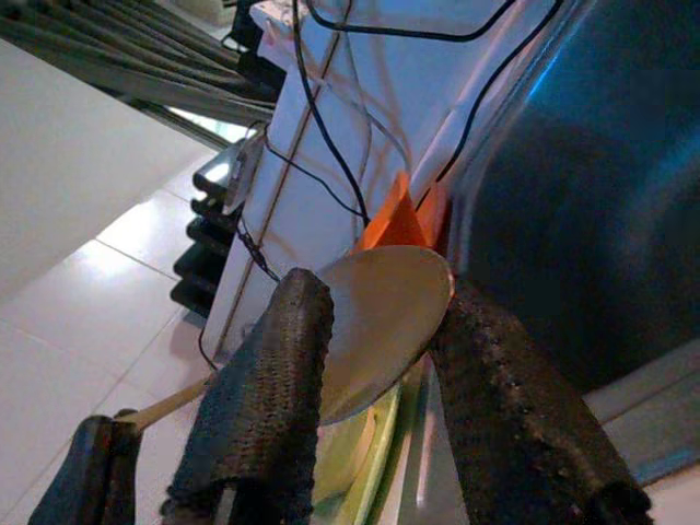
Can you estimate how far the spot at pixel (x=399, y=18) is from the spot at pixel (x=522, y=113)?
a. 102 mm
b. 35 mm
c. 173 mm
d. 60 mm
c.
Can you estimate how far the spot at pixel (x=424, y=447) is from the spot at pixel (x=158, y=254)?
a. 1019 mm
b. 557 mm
a.
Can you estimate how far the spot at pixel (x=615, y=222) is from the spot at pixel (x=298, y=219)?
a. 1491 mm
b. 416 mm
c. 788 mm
b.
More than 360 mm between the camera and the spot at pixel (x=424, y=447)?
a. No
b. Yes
a.
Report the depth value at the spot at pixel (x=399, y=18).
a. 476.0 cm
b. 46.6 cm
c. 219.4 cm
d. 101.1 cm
b.
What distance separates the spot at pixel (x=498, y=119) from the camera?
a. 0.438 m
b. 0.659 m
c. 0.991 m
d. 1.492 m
a.
